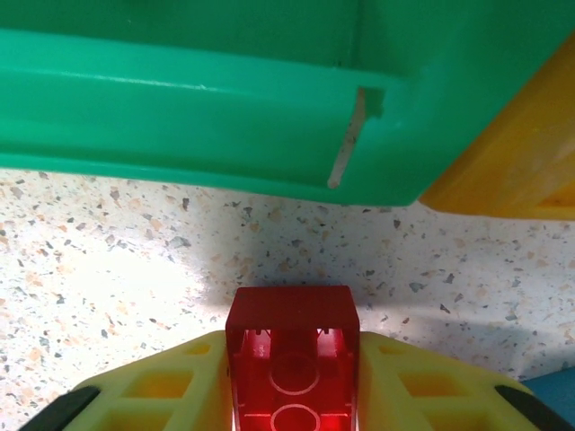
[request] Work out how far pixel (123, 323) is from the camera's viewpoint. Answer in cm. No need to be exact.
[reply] Maybe 11 centimeters.
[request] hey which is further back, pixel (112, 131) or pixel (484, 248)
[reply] It's pixel (484, 248).
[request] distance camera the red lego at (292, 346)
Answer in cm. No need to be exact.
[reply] About 9 centimeters.
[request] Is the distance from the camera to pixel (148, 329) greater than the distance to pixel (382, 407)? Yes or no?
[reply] yes
